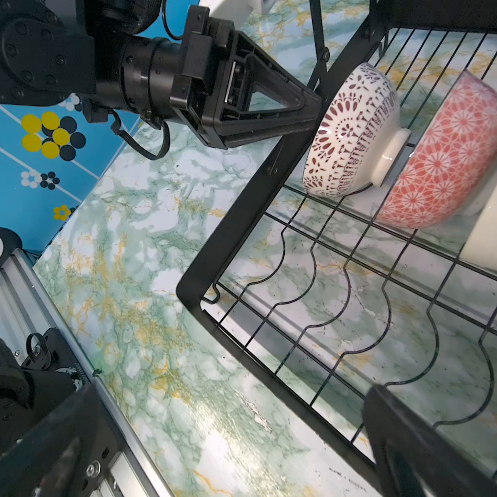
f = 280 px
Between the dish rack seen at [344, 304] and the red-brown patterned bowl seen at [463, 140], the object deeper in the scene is the dish rack.
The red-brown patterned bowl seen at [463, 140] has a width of 4.7 centimetres.
